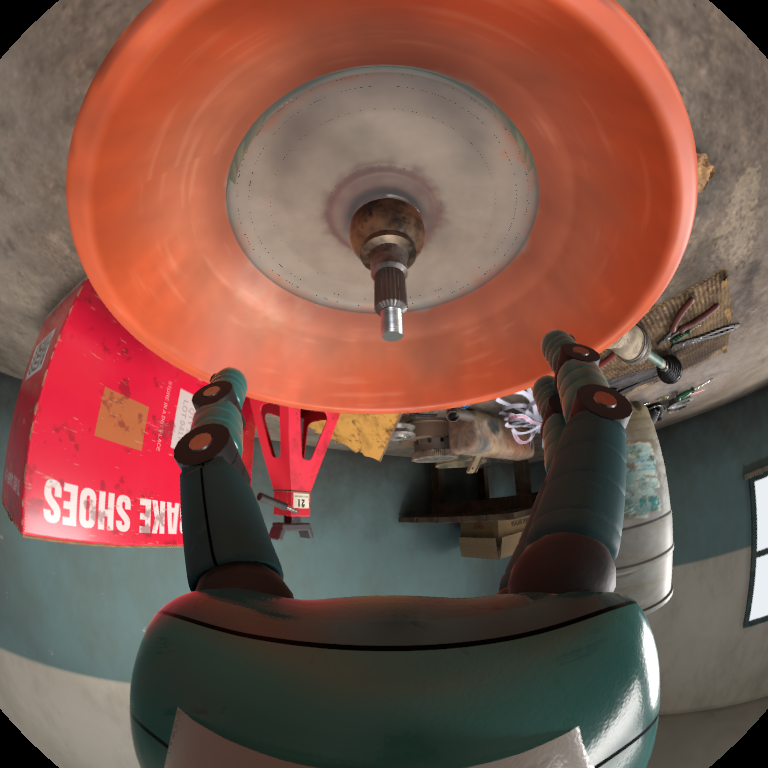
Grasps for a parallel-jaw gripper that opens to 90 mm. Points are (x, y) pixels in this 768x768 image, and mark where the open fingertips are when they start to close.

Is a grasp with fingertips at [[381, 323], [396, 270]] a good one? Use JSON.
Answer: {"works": true}

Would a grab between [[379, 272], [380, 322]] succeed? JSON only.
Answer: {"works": true}

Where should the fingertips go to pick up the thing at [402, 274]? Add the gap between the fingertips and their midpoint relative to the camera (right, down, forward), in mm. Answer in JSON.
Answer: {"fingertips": [[348, 288], [430, 313]], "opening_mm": 70, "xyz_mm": [6, -62, 220]}

